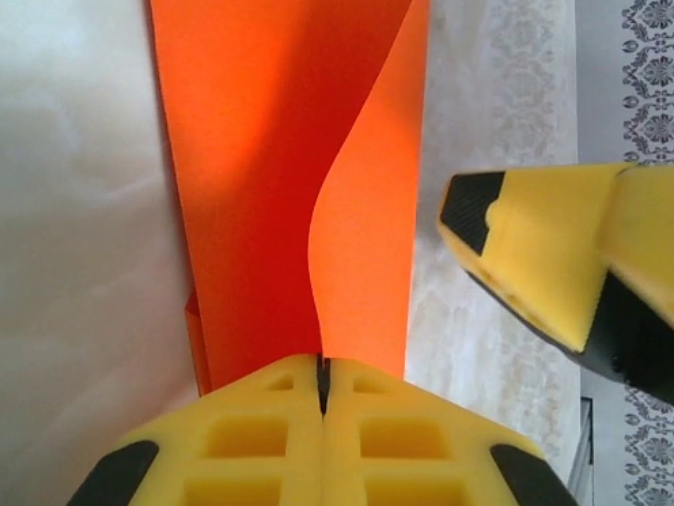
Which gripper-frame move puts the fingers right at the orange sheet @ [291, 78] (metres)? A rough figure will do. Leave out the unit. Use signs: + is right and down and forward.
(-0.01, -0.04, 0.04)
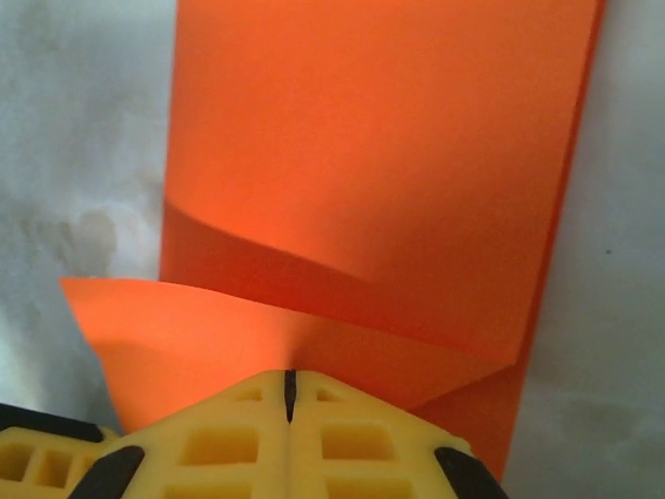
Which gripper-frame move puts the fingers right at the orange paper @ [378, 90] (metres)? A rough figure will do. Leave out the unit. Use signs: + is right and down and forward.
(0.02, -0.06, 0.02)
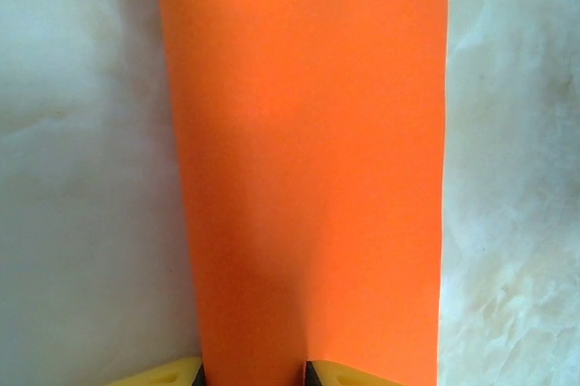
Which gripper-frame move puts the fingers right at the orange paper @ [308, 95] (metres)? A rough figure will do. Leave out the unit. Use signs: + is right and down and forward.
(0.01, -0.06, 0.02)
